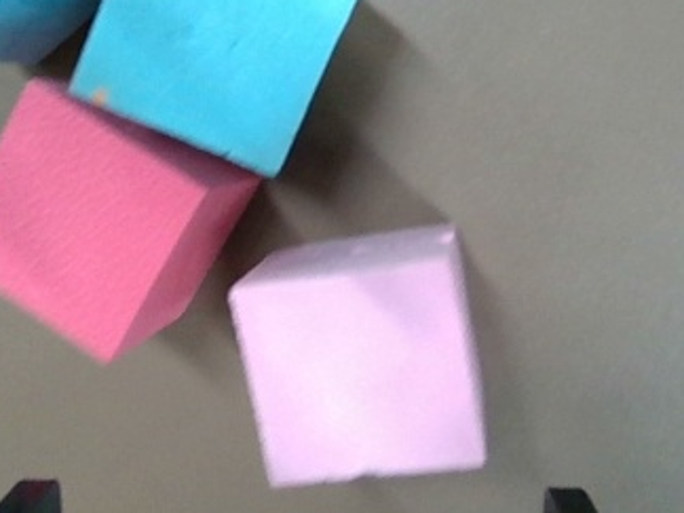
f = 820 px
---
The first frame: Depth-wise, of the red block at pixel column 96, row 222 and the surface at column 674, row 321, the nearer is the red block at pixel column 96, row 222.
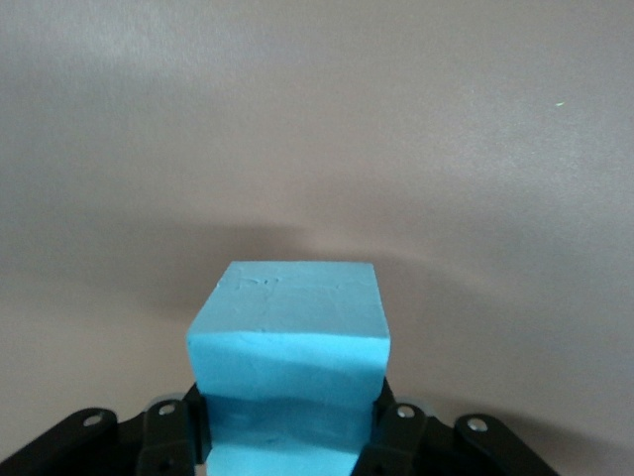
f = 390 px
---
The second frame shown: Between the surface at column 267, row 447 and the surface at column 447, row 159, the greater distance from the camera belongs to the surface at column 447, row 159.
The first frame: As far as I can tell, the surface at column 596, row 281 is twenty-seven centimetres from the camera.
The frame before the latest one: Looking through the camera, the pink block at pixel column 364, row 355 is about twenty-three centimetres away.
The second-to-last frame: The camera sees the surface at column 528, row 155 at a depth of twenty-seven centimetres.
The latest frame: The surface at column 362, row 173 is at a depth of twenty-two centimetres.
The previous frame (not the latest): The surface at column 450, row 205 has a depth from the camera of twenty-seven centimetres.
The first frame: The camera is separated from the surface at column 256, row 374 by twenty-three centimetres.
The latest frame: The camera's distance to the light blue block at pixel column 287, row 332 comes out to eleven centimetres.
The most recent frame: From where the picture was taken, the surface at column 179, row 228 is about twenty-three centimetres away.
